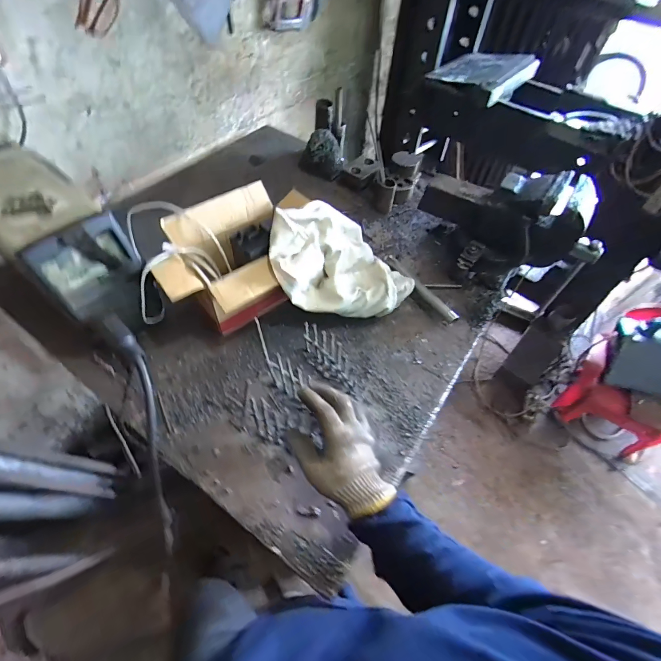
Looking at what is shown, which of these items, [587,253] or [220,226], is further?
[587,253]

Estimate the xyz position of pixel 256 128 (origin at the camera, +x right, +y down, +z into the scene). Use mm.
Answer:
(-251, -686, 1190)

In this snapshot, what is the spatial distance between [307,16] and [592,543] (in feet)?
7.05

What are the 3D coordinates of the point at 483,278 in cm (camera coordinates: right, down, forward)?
(34.5, -11.7, 78.7)

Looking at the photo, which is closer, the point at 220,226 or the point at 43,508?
the point at 220,226

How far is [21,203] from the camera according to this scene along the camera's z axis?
20.53 inches

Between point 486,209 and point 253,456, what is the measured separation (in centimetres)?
66.3

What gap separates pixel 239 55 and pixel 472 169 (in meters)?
1.64

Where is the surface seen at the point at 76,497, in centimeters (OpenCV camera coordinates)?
(-78.8, 51.8, 108.7)

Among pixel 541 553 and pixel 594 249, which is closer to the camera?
pixel 594 249

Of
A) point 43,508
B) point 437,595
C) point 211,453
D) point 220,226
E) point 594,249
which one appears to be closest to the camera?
point 437,595

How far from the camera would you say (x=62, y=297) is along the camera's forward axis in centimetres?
51.9

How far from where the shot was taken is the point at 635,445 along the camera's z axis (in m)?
1.61

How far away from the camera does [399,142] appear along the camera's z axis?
1.49m

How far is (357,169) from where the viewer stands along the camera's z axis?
38.21 inches

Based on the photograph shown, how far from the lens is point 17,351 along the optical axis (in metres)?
0.91

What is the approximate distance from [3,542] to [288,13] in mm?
1889

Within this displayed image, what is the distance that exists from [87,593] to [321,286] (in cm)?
124.5

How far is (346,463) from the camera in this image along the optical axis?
1.422ft

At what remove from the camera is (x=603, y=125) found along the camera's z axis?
1148mm

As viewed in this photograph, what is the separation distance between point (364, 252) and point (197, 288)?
350 millimetres

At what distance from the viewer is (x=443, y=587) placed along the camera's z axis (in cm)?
38.8

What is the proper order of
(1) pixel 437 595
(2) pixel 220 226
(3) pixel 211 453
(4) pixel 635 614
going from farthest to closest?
(4) pixel 635 614 > (2) pixel 220 226 > (3) pixel 211 453 > (1) pixel 437 595
